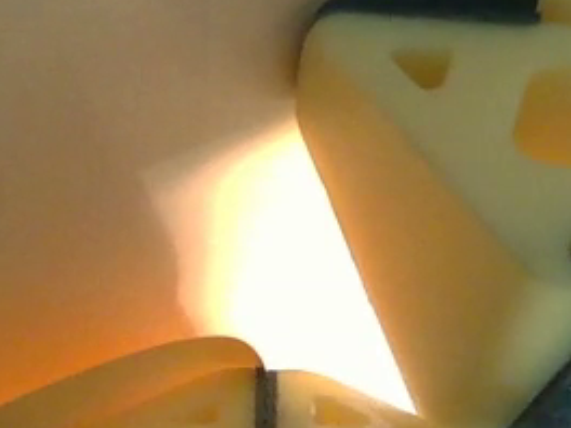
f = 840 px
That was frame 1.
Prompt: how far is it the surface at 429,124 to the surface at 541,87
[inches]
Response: approximately 0.4 inches

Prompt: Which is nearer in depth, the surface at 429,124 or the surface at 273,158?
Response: the surface at 429,124

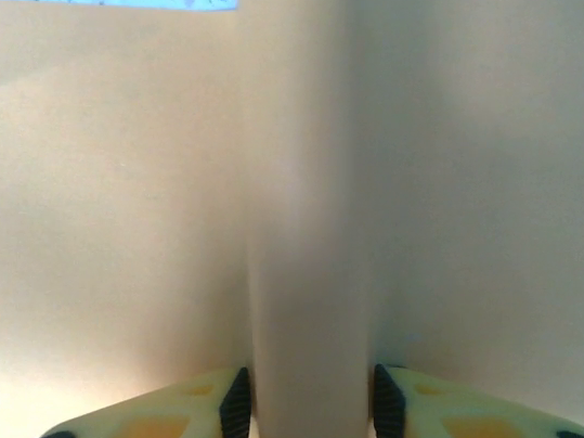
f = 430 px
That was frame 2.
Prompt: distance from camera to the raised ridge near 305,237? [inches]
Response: approximately 3.0 inches

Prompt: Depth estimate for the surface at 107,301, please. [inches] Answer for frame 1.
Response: approximately 3.4 inches

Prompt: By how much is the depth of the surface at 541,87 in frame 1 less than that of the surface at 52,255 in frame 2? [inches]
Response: 0.9 inches

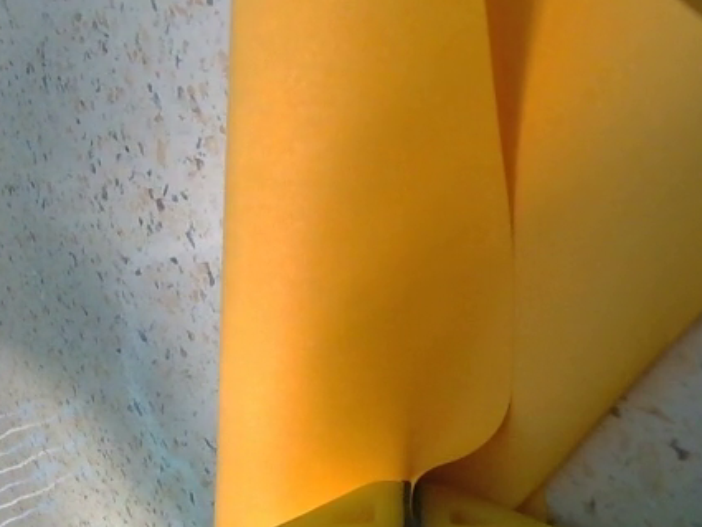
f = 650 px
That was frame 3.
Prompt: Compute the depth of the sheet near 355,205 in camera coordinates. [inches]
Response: approximately 3.3 inches

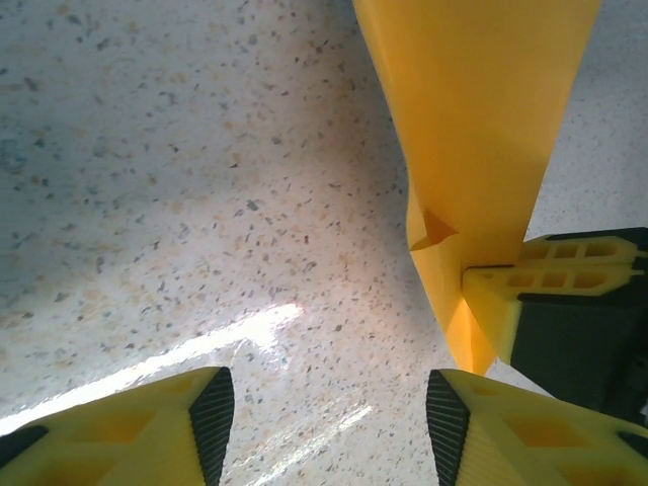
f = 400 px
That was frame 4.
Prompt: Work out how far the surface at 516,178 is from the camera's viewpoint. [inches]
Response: approximately 5.7 inches

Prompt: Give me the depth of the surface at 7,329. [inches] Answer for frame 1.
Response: approximately 3.2 inches

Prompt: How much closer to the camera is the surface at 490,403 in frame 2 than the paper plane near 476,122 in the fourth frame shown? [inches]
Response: 2.5 inches

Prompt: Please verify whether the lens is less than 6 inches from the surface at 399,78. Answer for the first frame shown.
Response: yes

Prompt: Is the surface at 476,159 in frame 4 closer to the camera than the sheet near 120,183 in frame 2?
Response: no

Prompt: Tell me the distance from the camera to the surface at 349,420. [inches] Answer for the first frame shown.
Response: approximately 3.2 inches

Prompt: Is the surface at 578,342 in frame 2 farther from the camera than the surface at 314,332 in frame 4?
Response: no

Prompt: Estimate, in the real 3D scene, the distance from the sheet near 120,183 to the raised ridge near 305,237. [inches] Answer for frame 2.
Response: approximately 1.6 inches

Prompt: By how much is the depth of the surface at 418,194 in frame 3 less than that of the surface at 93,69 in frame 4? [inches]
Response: 1.4 inches

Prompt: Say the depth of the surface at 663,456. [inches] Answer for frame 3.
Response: approximately 2.5 inches

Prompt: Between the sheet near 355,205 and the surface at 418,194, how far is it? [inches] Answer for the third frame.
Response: approximately 0.4 inches

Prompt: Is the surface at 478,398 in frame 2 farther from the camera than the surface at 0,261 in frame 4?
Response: no

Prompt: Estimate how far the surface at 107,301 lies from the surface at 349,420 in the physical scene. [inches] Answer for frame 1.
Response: approximately 1.1 inches

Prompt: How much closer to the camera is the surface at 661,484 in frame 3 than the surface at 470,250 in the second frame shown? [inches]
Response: 0.9 inches

